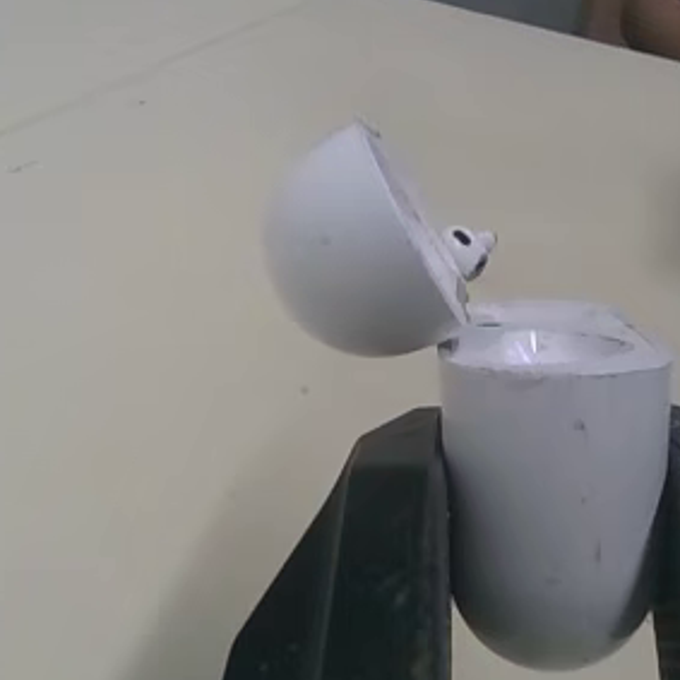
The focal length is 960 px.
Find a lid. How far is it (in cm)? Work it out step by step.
Pixel: (366, 277)
Endpoints: (284, 181), (453, 330)
Span in the image = √((453 - 284)² + (330 - 181)²) = 225 px
Real span ≈ 1.9 cm
Distance = focal length · real span / span in the image = 960 · 1.9 / 225 = 8.1 cm
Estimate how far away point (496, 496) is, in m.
0.076
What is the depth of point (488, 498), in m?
0.077
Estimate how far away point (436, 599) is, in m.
0.065
